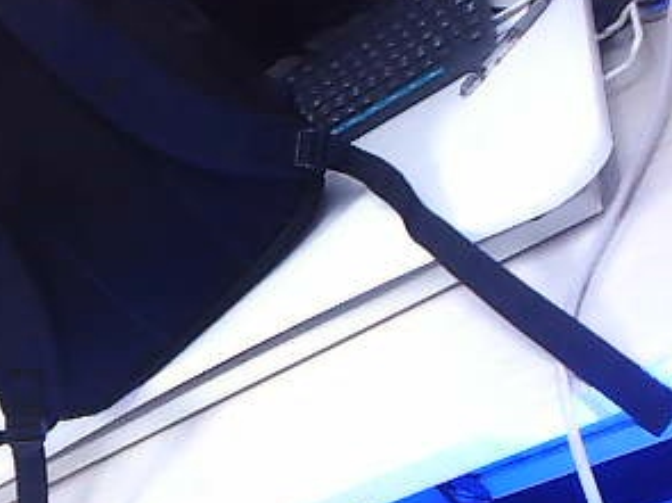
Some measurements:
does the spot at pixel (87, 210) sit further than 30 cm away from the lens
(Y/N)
Y

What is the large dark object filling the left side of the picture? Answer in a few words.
A dark bag with straps

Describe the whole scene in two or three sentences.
A dark bag covers the left side of a bright white surface, with one of its straps stretching diagonally towards the lower right. Part of a black keyboard shows at the top, and pale cables run along the right side. The lower right edge has a strong blue tint, and the white areas look overexposed.

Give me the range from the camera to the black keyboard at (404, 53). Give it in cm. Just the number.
98.0

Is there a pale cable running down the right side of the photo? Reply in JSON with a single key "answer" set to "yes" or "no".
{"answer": "yes"}

